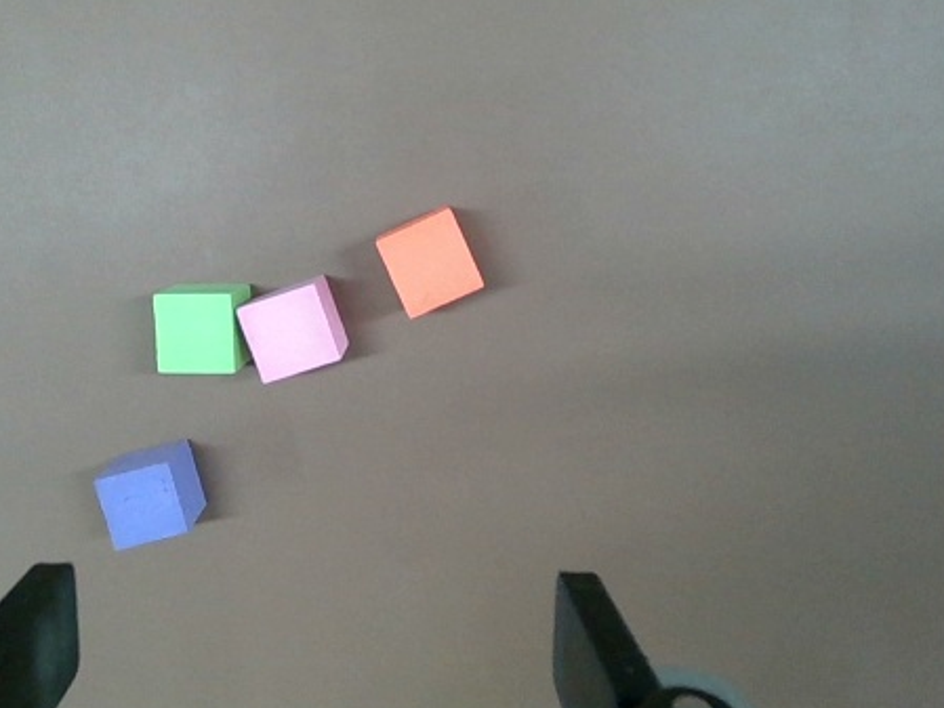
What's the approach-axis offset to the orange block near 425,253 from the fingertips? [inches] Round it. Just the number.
17
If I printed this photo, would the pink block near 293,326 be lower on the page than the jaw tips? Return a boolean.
false
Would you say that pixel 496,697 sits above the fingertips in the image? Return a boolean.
false
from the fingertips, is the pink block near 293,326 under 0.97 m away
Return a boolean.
true
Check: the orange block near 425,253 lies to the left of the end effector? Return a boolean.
false
